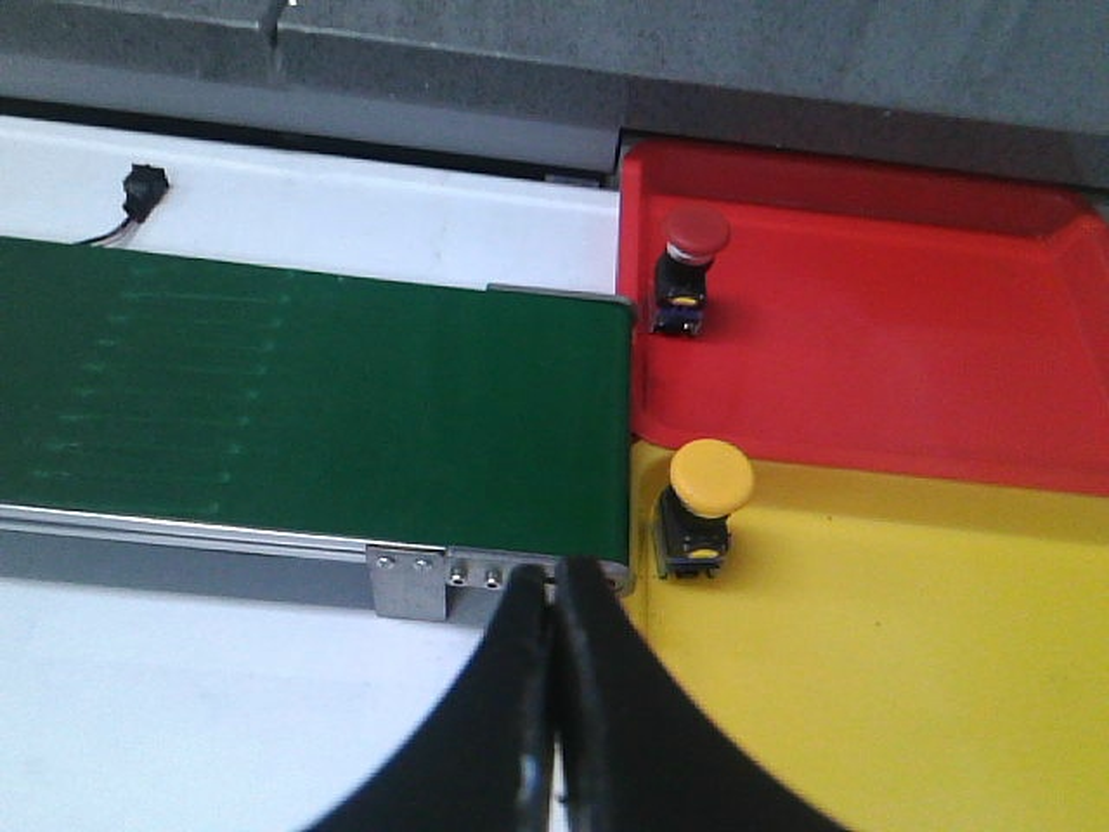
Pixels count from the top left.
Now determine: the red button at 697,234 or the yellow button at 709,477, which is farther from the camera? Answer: the red button
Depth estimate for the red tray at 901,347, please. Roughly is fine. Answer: ~532 mm
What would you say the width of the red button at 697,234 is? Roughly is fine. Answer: ~34 mm
